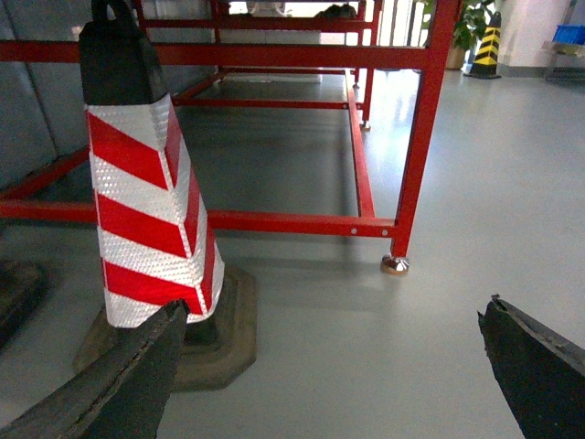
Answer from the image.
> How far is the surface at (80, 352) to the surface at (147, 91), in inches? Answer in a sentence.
The straight-line distance between the surface at (80, 352) and the surface at (147, 91) is 21.7in.
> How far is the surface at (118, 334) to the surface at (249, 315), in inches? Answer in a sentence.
The straight-line distance between the surface at (118, 334) and the surface at (249, 315) is 10.8in.
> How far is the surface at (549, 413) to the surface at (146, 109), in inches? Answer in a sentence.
The straight-line distance between the surface at (549, 413) and the surface at (146, 109) is 23.9in.
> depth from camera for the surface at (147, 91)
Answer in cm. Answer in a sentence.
In camera coordinates, the surface at (147, 91) has a depth of 55.6cm.
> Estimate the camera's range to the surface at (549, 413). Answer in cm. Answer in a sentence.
From the viewpoint of this photo, the surface at (549, 413) is 7.4cm away.
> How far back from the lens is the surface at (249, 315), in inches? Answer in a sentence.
From where the picture was taken, the surface at (249, 315) is about 33.4in away.
